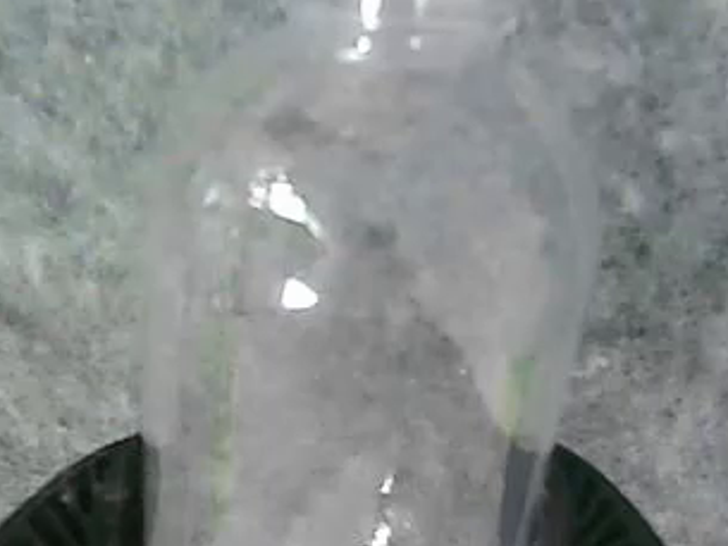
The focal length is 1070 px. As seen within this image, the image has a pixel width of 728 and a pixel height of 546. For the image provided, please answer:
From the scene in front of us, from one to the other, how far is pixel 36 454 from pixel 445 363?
0.059m

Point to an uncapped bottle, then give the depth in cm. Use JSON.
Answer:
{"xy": [364, 208], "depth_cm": 11.3}

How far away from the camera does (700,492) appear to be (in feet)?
0.457

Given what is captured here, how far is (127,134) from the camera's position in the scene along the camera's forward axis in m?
0.123

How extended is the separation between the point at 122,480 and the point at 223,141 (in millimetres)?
40

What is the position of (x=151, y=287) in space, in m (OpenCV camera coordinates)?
(-0.025, 0.002, 0.125)

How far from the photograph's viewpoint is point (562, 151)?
0.384ft

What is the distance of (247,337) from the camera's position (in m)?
0.119

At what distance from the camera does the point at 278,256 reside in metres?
0.115

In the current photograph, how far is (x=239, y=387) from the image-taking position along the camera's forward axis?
12.2 cm

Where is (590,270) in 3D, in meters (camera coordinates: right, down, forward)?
(0.026, 0.000, 0.124)

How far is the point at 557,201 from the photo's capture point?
4.61 inches

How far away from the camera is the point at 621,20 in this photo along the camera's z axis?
0.378ft

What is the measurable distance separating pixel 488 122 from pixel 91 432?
6.7 centimetres
